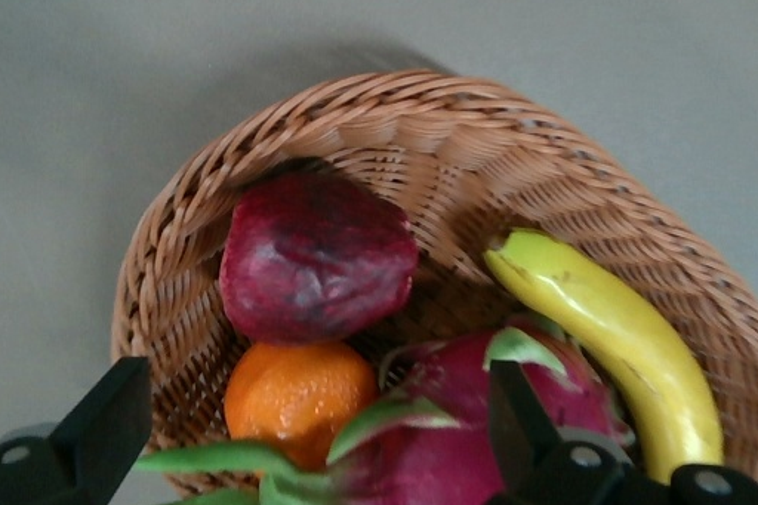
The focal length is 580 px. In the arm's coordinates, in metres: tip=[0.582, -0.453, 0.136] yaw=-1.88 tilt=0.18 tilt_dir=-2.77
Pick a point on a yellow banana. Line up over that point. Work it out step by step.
Yellow banana: at (555, 280)
Where the gripper would land: (311, 308)
Offset right in the picture ≈ 0.114 m
Offset up in the picture ≈ -0.011 m (measured parallel to the ground, though from here the point appears above the landing spot)
Picture right, in the arm's axes = (cos(yaw), sin(yaw)) = (cos(-1.88), sin(-1.88)) = (-0.304, -0.953)
Picture up, in the arm's axes = (-sin(yaw), cos(yaw)) = (0.953, -0.304)
Move = offset right × picture right + offset up × picture up = 0.114 × (-0.304, -0.953) + (-0.011) × (0.953, -0.304) = (-0.045, -0.105) m
Target = tip + move = (0.582, -0.453) + (-0.045, -0.105) = (0.537, -0.558) m
Distance to move = √((-0.045)² + (-0.105)²) = 0.114 m
Lined up already (within 0.02 m)? 0.114 ≥ 0.02, so no
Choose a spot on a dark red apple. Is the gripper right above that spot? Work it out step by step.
Dark red apple: at (319, 258)
Where the gripper would land: (311, 308)
Offset right in the picture ≈ 0.003 m
Offset up in the picture ≈ 0.019 m
Picture right, in the arm's axes = (cos(yaw), sin(yaw)) = (cos(-1.88), sin(-1.88)) = (-0.304, -0.953)
Picture up, in the arm's axes = (-sin(yaw), cos(yaw)) = (0.953, -0.304)
Move = offset right × picture right + offset up × picture up = 0.003 × (-0.304, -0.953) + 0.019 × (0.953, -0.304) = (0.017, -0.009) m
Target = tip + move = (0.582, -0.453) + (0.017, -0.009) = (0.599, -0.462) m
Distance to move = √(0.017² + (-0.009)²) = 0.019 m
Lined up (within 0.02 m)? 0.019 < 0.02, so yes
